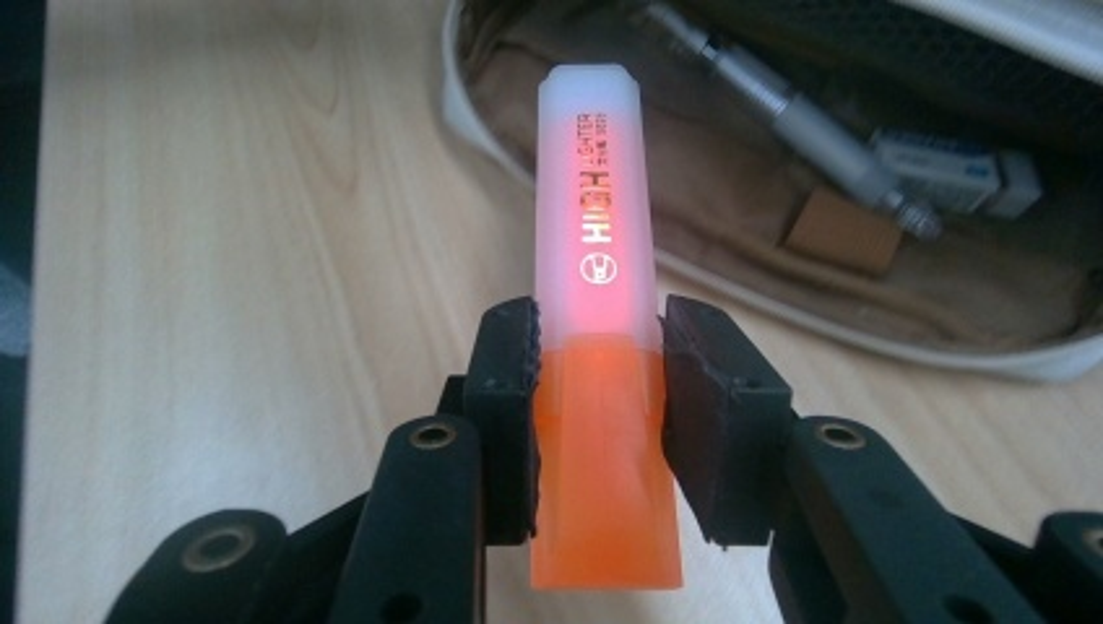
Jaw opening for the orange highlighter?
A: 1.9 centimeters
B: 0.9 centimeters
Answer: A: 1.9 centimeters
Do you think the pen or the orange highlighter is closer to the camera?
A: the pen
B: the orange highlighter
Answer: B: the orange highlighter
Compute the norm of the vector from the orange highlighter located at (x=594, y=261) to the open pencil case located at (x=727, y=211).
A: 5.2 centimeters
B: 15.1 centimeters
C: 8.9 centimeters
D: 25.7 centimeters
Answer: C: 8.9 centimeters
